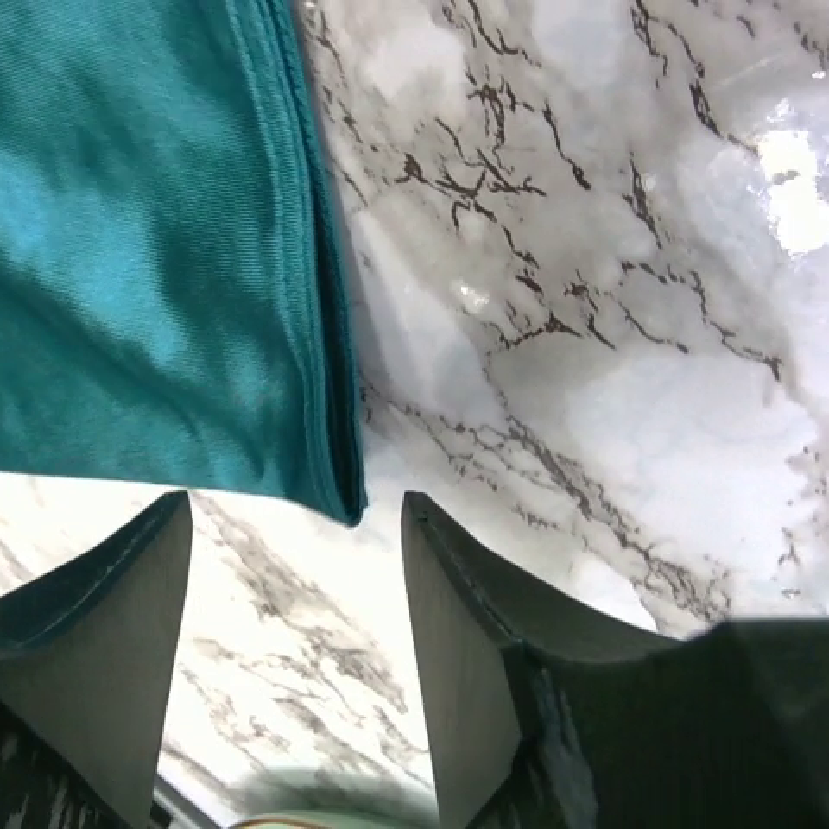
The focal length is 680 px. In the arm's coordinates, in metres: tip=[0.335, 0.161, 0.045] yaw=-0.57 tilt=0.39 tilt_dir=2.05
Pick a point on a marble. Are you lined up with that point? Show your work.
Marble: pixel (607, 197)
Where the gripper would land: (325, 448)
Offset right in the image ≈ 0.050 m
Offset up in the image ≈ 0.065 m
Image right, in the arm's axes = (cos(yaw), sin(yaw)) = (cos(-0.57), sin(-0.57)) = (0.842, -0.540)
Image up, in the arm's axes = (-sin(yaw), cos(yaw)) = (0.540, 0.842)
Move = offset right · image right + offset up · image up = 0.050 · (0.842, -0.540) + 0.065 · (0.540, 0.842) = (0.077, 0.028) m
Goal = tip + move = (0.335, 0.161) + (0.077, 0.028) = (0.412, 0.189) m
Length of the move = √(0.077² + 0.028²) = 0.082 m
Lined up (within 0.02 m)? 0.082 ≥ 0.02, so no
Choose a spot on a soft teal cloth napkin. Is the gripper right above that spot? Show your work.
Soft teal cloth napkin: pixel (54, 258)
Where the gripper would land: (325, 448)
Offset right in the image ≈ -0.070 m
Offset up in the image ≈ 0.037 m
Image right, in the arm's axes = (cos(yaw), sin(yaw)) = (cos(-0.57), sin(-0.57)) = (0.842, -0.540)
Image up, in the arm's axes = (-sin(yaw), cos(yaw)) = (0.540, 0.842)
Move = offset right · image right + offset up · image up = -0.070 · (0.842, -0.540) + 0.037 · (0.540, 0.842) = (-0.039, 0.069) m
Goal = tip + move = (0.335, 0.161) + (-0.039, 0.069) = (0.296, 0.230) m
Length of the move = √((-0.039)² + 0.069²) = 0.079 m
Lined up (within 0.02 m)? 0.079 ≥ 0.02, so no
